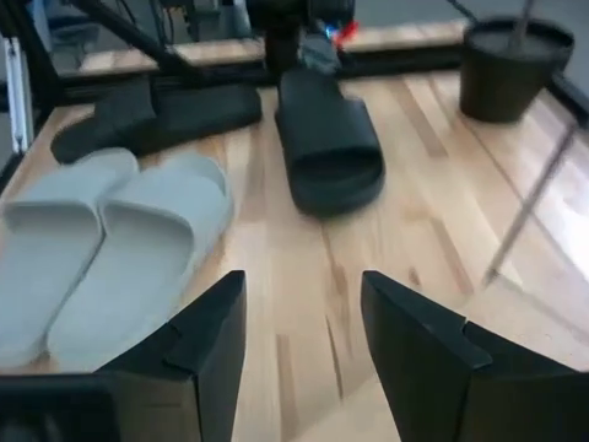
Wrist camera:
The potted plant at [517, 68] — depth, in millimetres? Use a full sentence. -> The potted plant at [517, 68] is at a depth of 448 mm.
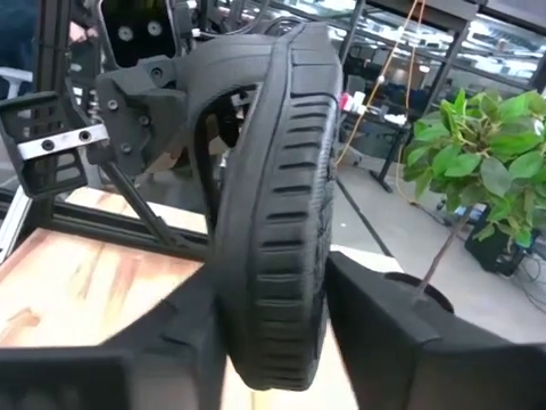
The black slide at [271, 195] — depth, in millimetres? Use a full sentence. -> The black slide at [271, 195] is at a depth of 80 mm.
